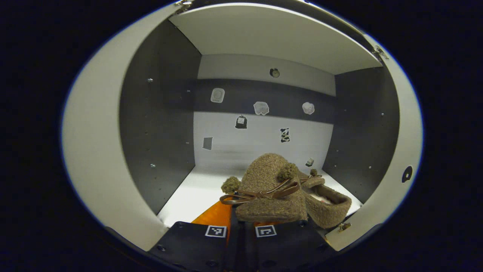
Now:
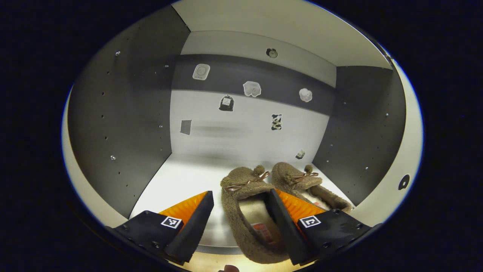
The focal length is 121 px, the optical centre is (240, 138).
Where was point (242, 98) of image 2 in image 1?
[254, 117]
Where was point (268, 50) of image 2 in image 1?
[271, 70]
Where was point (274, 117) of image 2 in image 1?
[282, 131]
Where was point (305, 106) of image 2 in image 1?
[309, 118]
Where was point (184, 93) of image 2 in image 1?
[204, 114]
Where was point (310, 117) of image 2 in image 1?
[315, 128]
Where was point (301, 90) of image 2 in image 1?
[304, 104]
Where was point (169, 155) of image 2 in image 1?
[193, 167]
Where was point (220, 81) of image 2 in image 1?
[234, 103]
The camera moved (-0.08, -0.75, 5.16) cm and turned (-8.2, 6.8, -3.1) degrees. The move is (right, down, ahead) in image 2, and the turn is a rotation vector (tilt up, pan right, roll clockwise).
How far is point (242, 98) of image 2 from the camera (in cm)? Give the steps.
In image 1: (254, 117)
Lens distortion: too large to triangulate
Estimated depth: about 27.4 cm
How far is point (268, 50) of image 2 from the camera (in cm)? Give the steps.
In image 1: (271, 70)
Lens distortion: too large to triangulate
Estimated depth: about 22.4 cm
